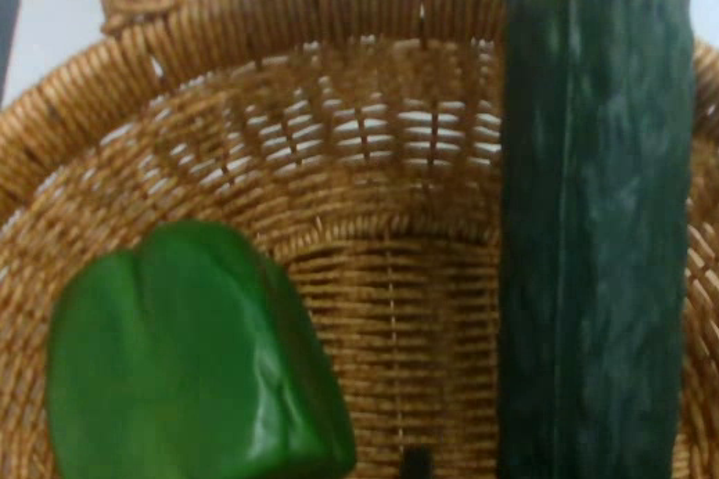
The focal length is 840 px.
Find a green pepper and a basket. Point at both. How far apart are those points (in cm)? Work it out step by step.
Green pepper: pixel (186, 389), depth ≈ 19.8 cm
Basket: pixel (388, 137), depth ≈ 25.8 cm
Gap in the image plane ≈ 8.5 cm
Depth gap = 25.8 − 19.8 = 6.0 cm
Distance = √(gap in the image plane² + depth gap²) = √(8.5² + 6.0²) = 10.4 cm
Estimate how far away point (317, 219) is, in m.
0.269
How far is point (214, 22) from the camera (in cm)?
21.5
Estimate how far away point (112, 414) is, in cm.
19.8
